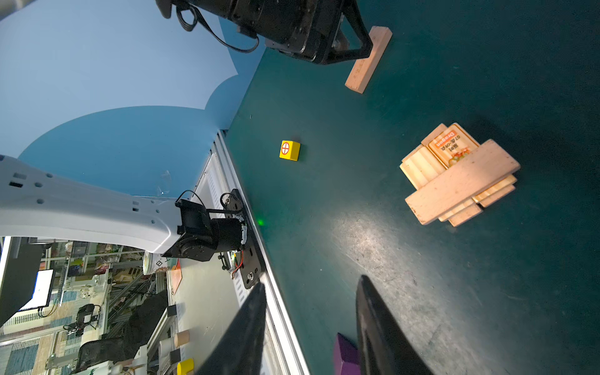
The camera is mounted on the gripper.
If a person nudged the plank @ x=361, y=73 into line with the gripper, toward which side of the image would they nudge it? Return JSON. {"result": "left"}
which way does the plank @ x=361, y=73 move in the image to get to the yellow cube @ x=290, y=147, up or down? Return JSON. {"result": "down"}
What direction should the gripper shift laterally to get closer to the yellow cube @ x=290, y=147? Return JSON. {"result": "left"}
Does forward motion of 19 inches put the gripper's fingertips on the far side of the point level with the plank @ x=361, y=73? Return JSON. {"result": true}
